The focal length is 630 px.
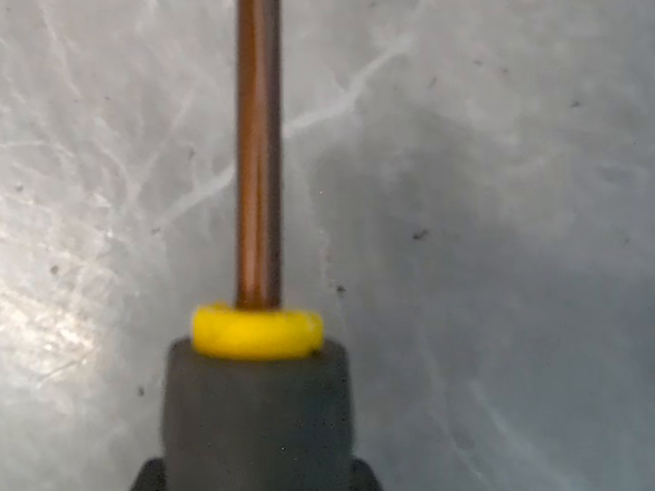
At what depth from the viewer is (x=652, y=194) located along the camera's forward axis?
0.357ft

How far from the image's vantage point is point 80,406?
0.350 feet

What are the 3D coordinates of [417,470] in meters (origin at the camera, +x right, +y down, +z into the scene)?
(0.014, 0.034, 0.116)

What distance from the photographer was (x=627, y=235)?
0.361 ft

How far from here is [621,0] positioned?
0.101 metres

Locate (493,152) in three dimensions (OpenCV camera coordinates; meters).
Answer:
(0.026, -0.015, 0.104)

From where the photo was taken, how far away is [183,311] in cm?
10.4

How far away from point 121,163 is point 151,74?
0.047 ft

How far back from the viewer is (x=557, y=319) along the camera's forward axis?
11.2 cm

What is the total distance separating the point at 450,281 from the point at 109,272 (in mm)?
56

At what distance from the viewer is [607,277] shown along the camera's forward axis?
111 mm

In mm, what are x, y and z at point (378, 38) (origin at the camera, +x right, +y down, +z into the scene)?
(8, -31, 98)

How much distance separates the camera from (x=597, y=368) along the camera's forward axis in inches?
4.53

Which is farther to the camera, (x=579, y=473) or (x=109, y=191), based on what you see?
(x=579, y=473)

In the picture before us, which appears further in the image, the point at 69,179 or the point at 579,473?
the point at 579,473

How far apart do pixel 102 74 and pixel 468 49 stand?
5.8 cm

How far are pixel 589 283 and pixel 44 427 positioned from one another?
93 mm

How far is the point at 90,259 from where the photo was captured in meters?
0.101

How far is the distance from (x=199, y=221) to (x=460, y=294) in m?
0.044

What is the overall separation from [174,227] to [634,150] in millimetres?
75
